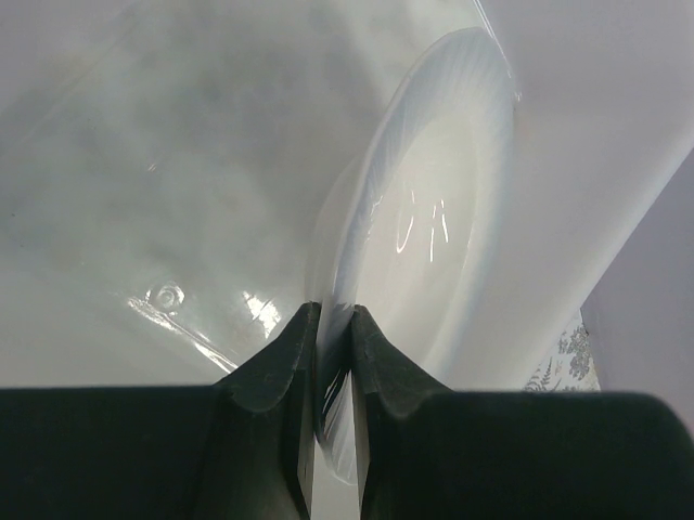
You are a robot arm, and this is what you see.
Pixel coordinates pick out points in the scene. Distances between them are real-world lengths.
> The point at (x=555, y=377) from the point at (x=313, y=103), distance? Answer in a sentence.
The Euclidean distance from the point at (x=555, y=377) to the point at (x=313, y=103) measures 0.424 metres.
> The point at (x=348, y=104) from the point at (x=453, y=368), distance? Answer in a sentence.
The Euclidean distance from the point at (x=348, y=104) to the point at (x=453, y=368) measures 0.186 metres.
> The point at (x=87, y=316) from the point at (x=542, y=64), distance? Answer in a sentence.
The Euclidean distance from the point at (x=87, y=316) to the point at (x=542, y=64) measures 0.361 metres.
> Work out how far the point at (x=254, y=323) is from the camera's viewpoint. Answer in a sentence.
The estimated depth of the point at (x=254, y=323) from the camera is 0.293 metres.
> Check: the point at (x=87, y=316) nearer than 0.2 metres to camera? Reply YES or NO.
NO.
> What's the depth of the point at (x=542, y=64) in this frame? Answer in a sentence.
The point at (x=542, y=64) lies at roughly 0.322 metres from the camera.
